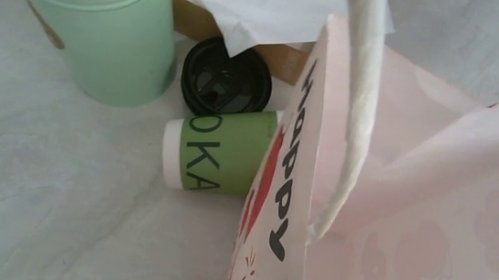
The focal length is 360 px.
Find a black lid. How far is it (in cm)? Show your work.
Pixel: (222, 83)
Edge pixels: (182, 78), (268, 72)
Span in the image = sqrt((268 - 182)**2 + (78 - 72)**2) = 86 px
Physical span ~ 8.7 cm
Distance from the camera = focal length * physical span / span in the image = 360 * 8.7 / 86 = 36.4 cm
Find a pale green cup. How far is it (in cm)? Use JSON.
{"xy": [109, 26], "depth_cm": 25.5}
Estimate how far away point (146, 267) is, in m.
0.320
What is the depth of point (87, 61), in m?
0.293
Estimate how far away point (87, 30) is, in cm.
25.4
